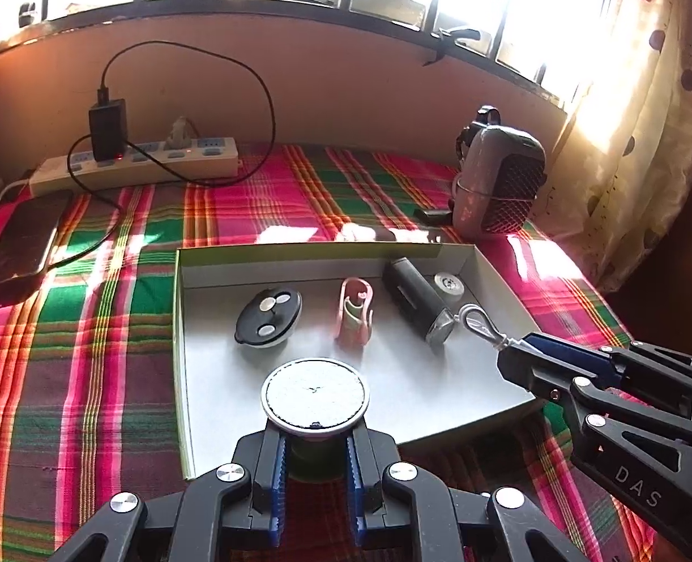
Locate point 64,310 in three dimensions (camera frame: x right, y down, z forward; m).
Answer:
(-0.194, 0.016, 0.183)

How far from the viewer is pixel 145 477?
128 mm

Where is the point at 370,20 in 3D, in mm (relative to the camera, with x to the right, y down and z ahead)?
(45, -372, 393)

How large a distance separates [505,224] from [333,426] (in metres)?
0.35

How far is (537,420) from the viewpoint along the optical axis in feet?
0.68

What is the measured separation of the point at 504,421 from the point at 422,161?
47.3 cm

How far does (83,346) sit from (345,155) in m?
0.43

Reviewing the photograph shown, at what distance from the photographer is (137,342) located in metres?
0.18

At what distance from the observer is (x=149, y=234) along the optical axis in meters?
0.26

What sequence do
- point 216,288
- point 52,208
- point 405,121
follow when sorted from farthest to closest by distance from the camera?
point 405,121
point 52,208
point 216,288

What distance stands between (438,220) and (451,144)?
270 mm

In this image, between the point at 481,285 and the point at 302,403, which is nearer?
the point at 302,403

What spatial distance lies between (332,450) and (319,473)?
0.02m

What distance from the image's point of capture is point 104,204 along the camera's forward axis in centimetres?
29.1

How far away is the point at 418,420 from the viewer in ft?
0.63

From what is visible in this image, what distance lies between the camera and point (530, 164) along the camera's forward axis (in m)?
0.33

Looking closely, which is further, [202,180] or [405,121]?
[405,121]

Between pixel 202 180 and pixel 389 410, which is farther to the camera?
pixel 202 180

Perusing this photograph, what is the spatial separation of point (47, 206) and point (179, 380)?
277 mm

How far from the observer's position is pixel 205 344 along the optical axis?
0.19m

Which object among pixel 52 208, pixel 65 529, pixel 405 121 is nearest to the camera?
pixel 65 529

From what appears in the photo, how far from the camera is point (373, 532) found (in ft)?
0.20

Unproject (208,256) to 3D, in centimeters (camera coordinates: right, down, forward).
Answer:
(-8.8, -1.7, 21.3)
